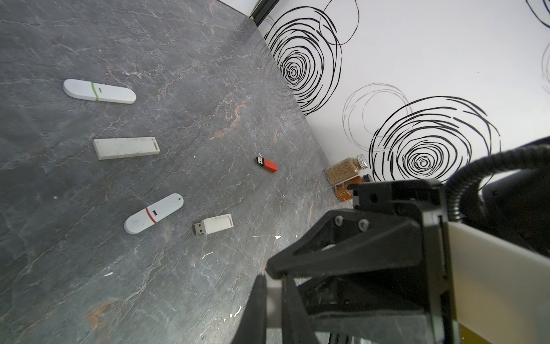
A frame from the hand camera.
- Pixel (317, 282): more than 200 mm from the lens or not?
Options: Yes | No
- No
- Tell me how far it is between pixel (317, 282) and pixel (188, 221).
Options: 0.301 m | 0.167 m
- 0.167 m
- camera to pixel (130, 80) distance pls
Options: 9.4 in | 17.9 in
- 9.4 in
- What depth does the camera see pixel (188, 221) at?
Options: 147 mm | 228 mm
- 228 mm
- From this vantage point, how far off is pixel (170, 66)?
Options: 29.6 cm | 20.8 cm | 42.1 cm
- 29.6 cm
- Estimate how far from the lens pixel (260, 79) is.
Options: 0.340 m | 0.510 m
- 0.510 m
